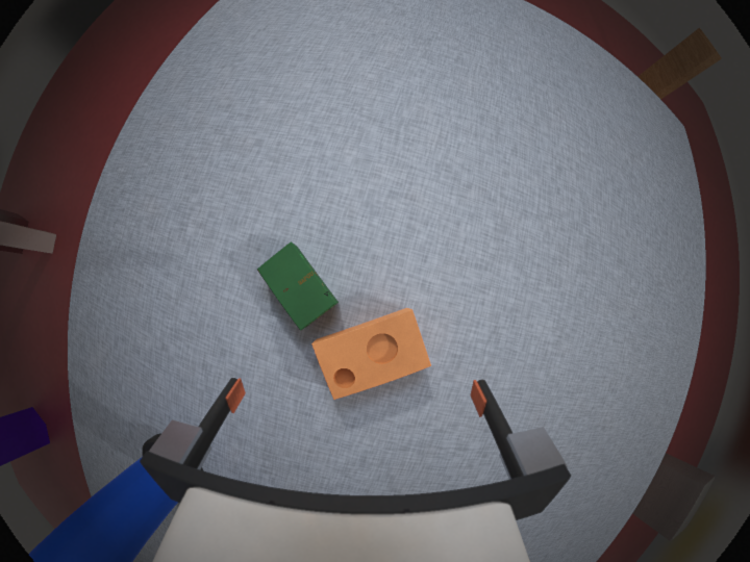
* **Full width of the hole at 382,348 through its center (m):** 0.025
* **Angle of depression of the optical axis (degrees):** 86
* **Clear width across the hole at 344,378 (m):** 0.018
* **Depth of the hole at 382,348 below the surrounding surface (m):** 0.004
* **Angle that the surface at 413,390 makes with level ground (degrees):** 0
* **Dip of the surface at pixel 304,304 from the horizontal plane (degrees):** 0
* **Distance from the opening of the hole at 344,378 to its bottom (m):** 0.009
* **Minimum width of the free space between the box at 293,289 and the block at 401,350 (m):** 0.014
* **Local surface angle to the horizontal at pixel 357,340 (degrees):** 0
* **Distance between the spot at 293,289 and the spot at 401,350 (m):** 0.101
